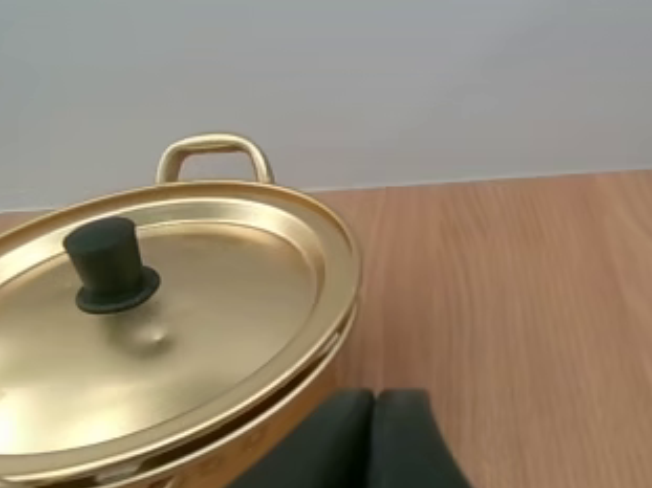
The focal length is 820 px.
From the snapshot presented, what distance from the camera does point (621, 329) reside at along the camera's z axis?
1.144 ft

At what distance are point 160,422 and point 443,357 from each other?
0.153 meters

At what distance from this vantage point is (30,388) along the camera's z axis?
266 mm

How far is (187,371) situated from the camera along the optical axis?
0.256 metres

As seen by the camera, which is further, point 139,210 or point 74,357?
point 139,210

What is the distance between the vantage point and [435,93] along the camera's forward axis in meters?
0.469

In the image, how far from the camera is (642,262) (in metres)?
0.389

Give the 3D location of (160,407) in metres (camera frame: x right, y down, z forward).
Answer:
(-0.046, 0.046, 0.244)

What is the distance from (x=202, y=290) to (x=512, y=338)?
0.464 ft

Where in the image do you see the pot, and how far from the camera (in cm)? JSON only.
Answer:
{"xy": [36, 369], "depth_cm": 27.3}

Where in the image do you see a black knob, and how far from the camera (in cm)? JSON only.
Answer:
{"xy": [110, 262], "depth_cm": 28.0}

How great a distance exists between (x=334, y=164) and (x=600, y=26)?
178 mm

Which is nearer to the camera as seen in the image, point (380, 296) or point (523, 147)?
point (380, 296)

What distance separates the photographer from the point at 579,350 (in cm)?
34.3

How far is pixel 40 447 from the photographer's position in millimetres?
243

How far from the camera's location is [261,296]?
0.292 m

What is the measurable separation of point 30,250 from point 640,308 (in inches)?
10.17

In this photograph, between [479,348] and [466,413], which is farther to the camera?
[479,348]

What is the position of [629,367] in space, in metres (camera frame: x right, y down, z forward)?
(0.127, 0.052, 0.328)
